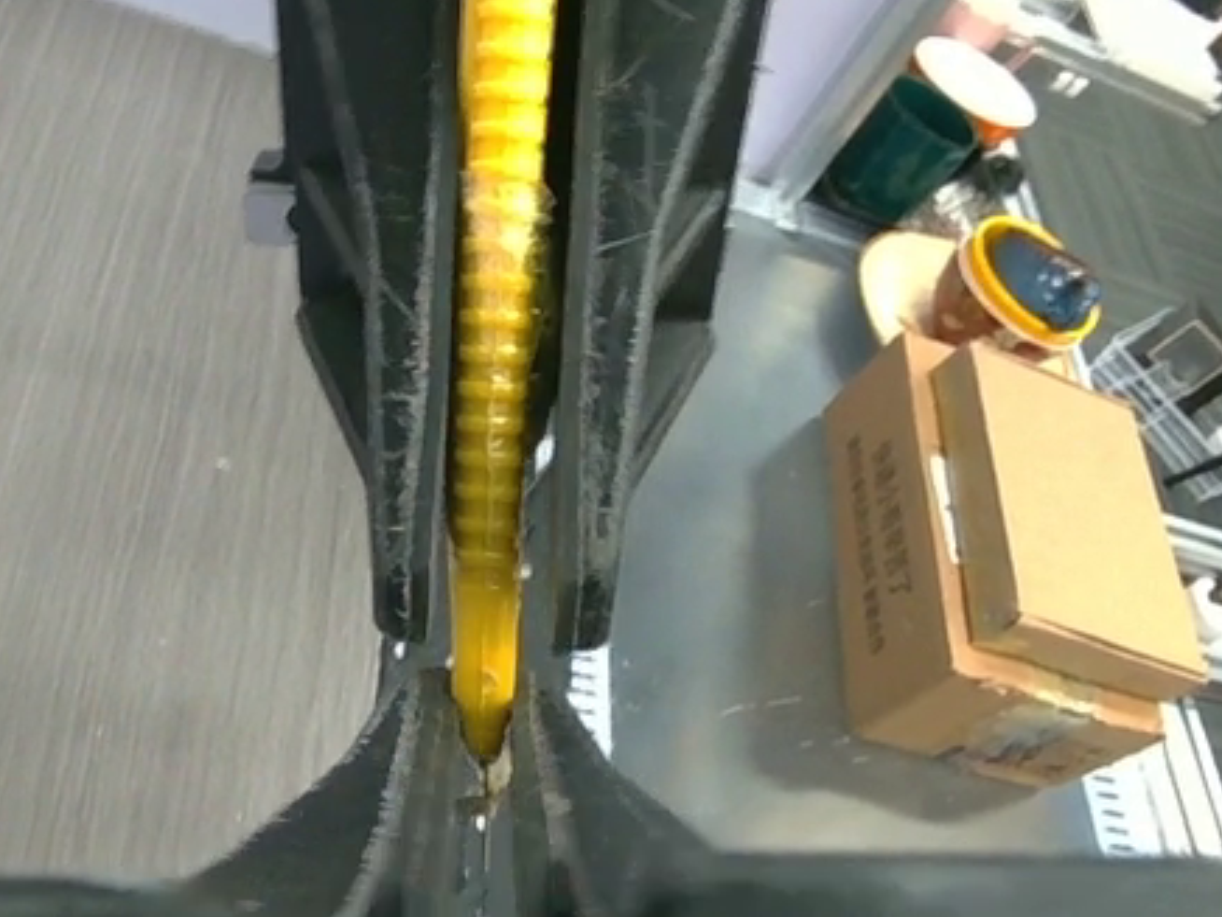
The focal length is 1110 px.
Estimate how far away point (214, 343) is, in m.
0.635
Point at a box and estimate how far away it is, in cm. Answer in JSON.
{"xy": [929, 694], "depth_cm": 60.1}
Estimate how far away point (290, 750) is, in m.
0.530
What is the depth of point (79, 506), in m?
0.555
